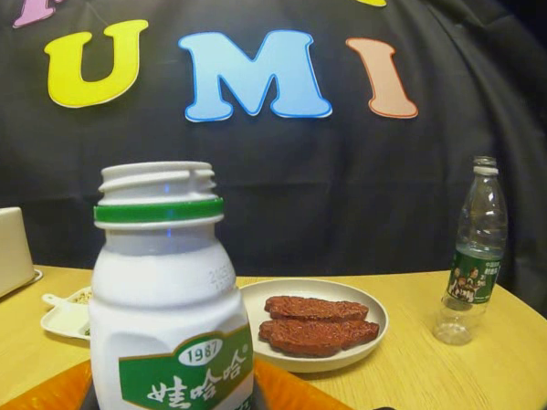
Q: which one is more distant the small white dish at <67, 316> or the white juice bottle at <172, 313>
A: the small white dish
Q: Say whether the orange mat at <43, 400> is located less than 0.03 m from the camera that shot this. Write 1 for yes and 0 for no.
A: 0
Q: From where the camera is, is the spot at <425, 264> the more distant one compared to the spot at <17, 320>? Write 1 for yes and 0 for no.
A: 1
Q: Depth check: which is nearer the camera, the spot at <100, 298> or the spot at <219, 123>?
A: the spot at <100, 298>
Q: Need to know the nearer one: the spot at <187, 131> or the spot at <367, 398>.
A: the spot at <367, 398>
Q: depth of the spot at <315, 43>
Measure in m. No need to be exact.
A: 0.73 m
Q: For the log: distance between the white juice bottle at <172, 313> and the spot at <425, 264>, in m? No need to be exact.
A: 0.89 m
